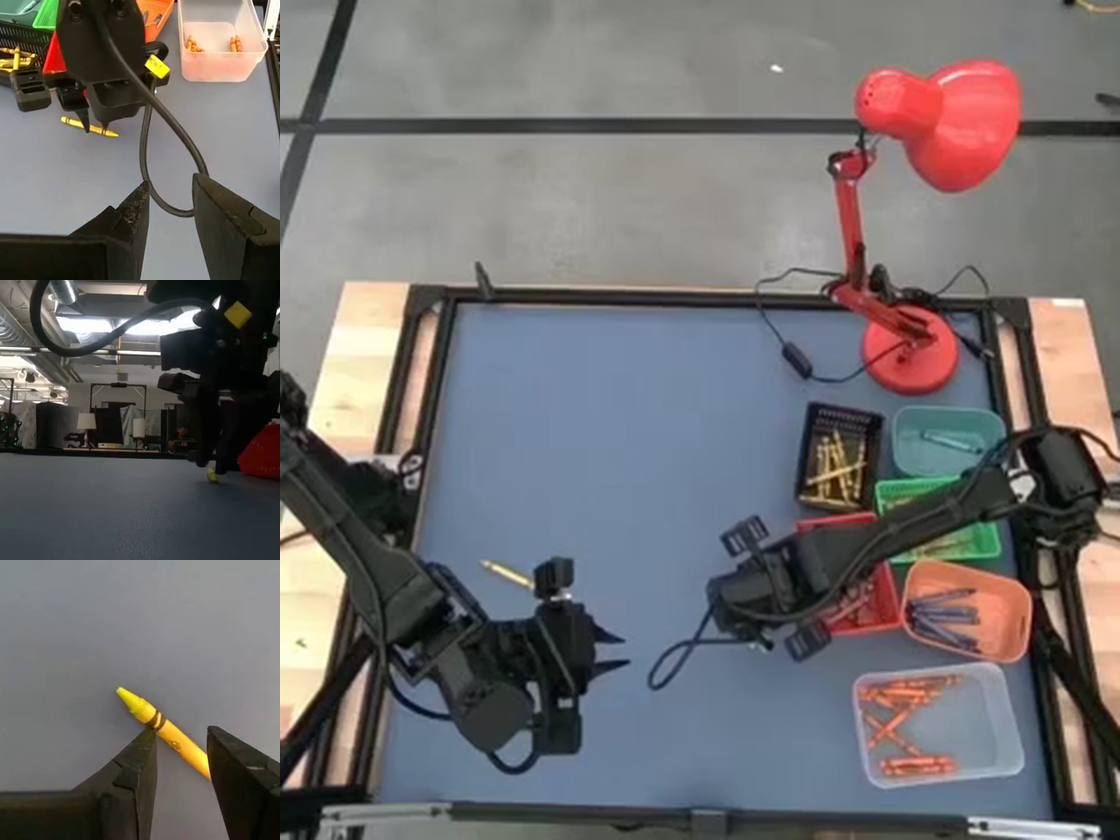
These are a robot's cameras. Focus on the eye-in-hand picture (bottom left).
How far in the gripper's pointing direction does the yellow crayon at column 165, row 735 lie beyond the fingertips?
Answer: 1.1 cm.
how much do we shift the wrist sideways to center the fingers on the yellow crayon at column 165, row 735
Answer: Left by 0.6 cm.
